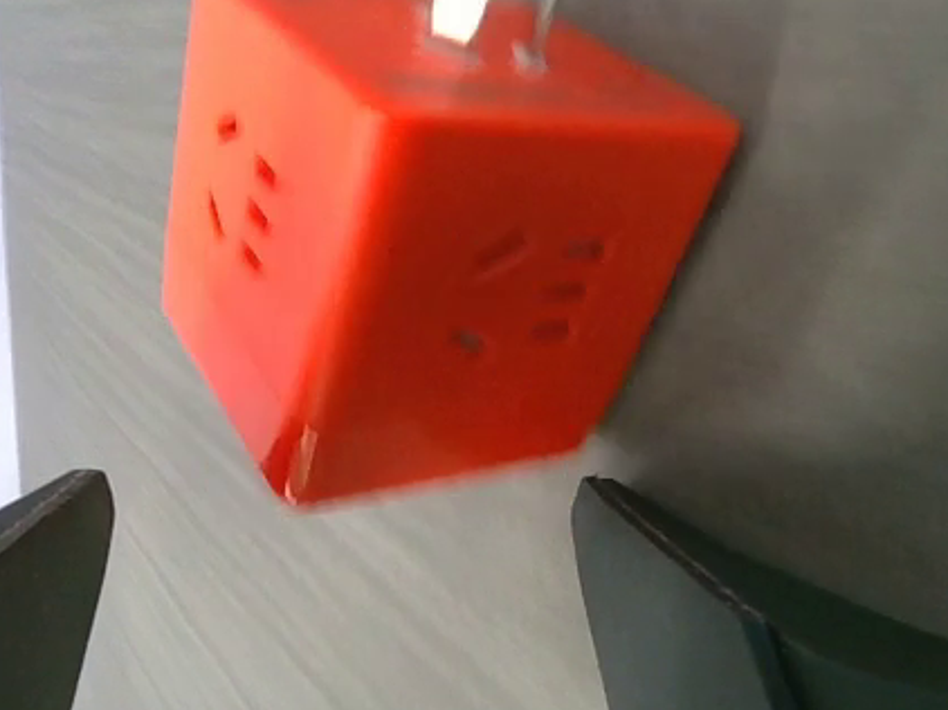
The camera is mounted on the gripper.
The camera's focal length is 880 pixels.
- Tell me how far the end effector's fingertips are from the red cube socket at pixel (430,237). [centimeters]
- 6.2 centimeters
